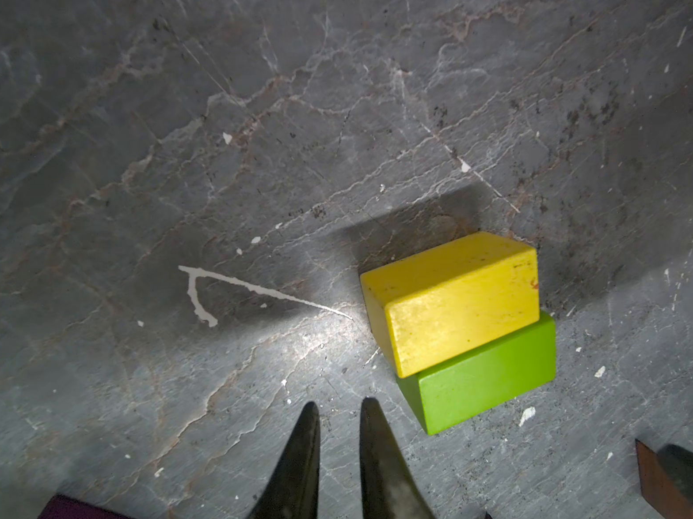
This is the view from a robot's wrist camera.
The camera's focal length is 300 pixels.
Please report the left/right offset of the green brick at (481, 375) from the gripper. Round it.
5 centimetres to the right
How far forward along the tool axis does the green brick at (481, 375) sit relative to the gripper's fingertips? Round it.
roughly 2 centimetres
